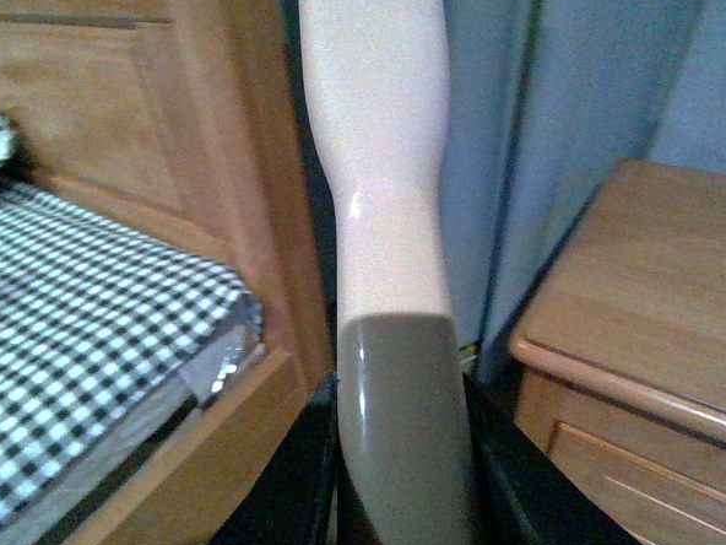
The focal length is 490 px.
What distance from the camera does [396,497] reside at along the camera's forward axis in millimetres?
74

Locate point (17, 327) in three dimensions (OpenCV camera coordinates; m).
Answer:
(-0.302, 0.048, 0.417)

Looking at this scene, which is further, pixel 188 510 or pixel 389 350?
pixel 188 510

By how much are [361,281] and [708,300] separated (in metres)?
0.48

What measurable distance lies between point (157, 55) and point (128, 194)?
0.18 metres

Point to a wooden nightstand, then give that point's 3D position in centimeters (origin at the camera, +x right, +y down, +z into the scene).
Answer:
[648,300], at (26.6, 2.6, 45.7)

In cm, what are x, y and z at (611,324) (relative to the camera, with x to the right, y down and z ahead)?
(22.0, 4.6, 43.5)

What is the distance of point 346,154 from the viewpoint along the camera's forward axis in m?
0.10

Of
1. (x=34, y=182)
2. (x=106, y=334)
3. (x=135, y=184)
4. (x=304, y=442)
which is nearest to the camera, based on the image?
(x=304, y=442)

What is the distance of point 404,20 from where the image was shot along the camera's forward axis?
0.358 ft

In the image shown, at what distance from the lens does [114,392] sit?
0.36 m

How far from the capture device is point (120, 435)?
364 millimetres

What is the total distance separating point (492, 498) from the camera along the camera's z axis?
0.07 m

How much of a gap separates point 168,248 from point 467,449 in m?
0.48

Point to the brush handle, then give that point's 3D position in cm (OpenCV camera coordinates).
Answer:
[384,226], at (0.4, -0.9, 9.7)

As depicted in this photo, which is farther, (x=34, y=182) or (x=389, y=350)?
(x=34, y=182)

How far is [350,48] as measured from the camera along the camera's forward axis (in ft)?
0.35

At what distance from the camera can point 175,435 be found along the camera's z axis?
396mm

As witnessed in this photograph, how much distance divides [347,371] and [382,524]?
2.5 cm
